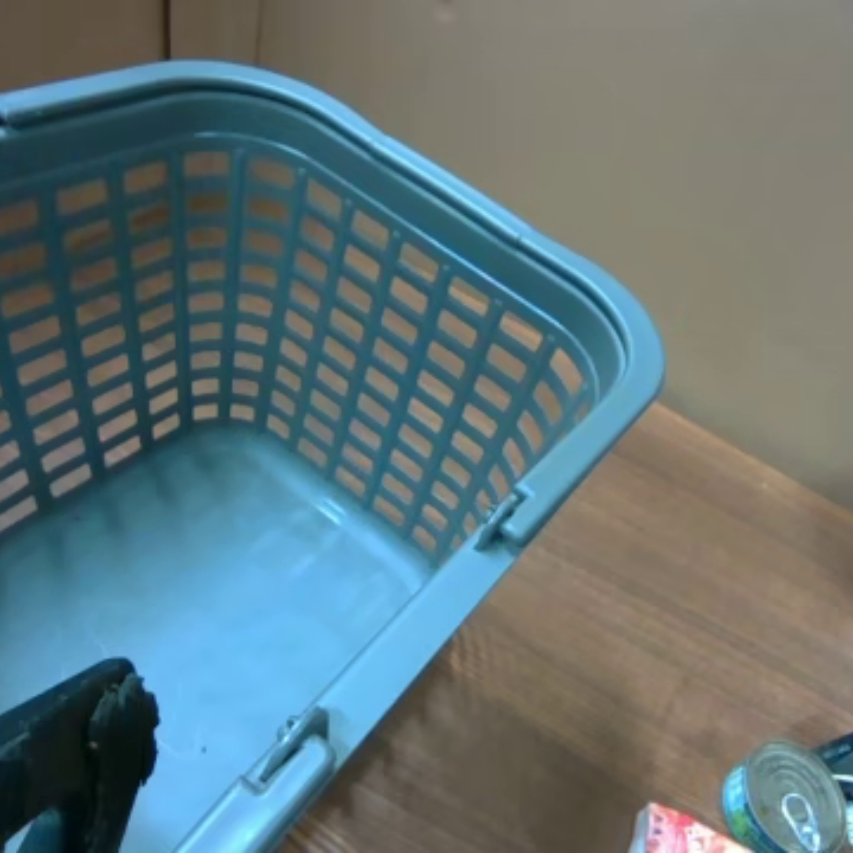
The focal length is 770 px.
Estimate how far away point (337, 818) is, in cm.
43.7
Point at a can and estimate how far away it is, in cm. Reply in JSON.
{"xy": [780, 792], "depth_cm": 50.0}
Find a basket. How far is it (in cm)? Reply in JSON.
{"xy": [212, 387], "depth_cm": 52.3}
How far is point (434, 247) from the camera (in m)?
0.410
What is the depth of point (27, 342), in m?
0.389
